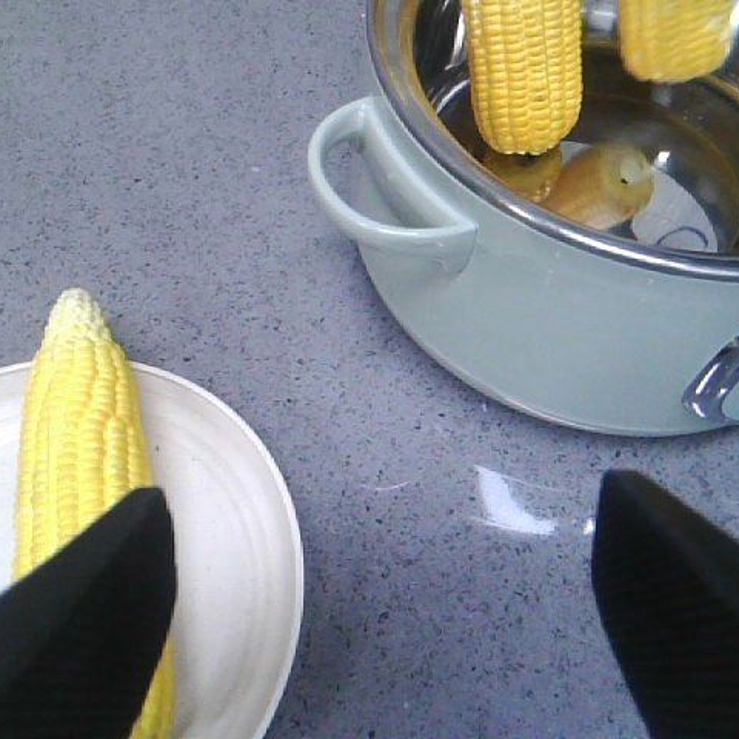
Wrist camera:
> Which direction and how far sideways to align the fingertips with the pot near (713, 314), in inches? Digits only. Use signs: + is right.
4.3
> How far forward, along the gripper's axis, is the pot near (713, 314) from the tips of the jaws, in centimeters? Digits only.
13.0
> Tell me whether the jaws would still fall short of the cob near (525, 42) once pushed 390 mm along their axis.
No
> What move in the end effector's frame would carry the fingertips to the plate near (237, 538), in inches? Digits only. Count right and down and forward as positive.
(-2.2, 4.5, 6.1)
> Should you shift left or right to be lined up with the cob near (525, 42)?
right
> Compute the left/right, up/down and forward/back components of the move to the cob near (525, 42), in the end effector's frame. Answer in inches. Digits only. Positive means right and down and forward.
(2.5, -2.7, 9.6)
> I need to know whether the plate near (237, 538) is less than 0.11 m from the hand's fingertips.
No
